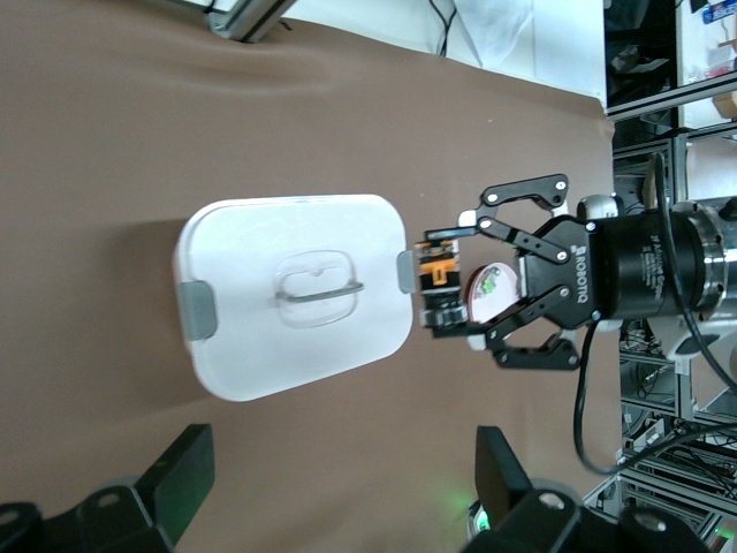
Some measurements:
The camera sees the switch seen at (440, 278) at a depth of thirty-one centimetres.
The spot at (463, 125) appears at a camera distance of ninety-seven centimetres.
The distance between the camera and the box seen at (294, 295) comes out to fifty-six centimetres.
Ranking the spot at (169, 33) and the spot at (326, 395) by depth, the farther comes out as the spot at (326, 395).
